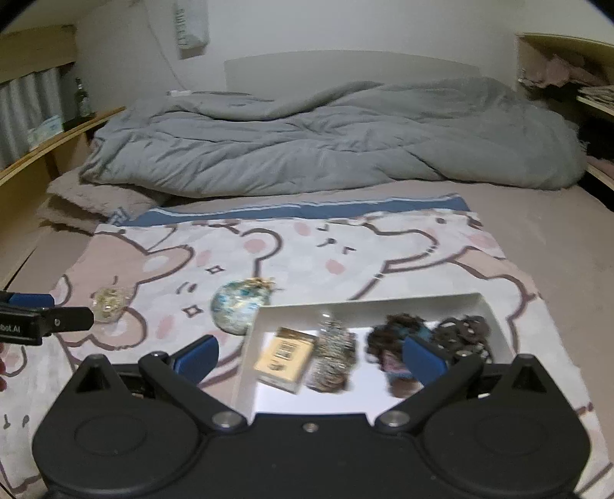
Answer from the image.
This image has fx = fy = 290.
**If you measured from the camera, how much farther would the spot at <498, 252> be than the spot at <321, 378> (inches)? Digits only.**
6.5

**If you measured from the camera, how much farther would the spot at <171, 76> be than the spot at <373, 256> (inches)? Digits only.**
18.9

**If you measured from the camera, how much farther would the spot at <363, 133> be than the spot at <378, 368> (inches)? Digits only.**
17.1

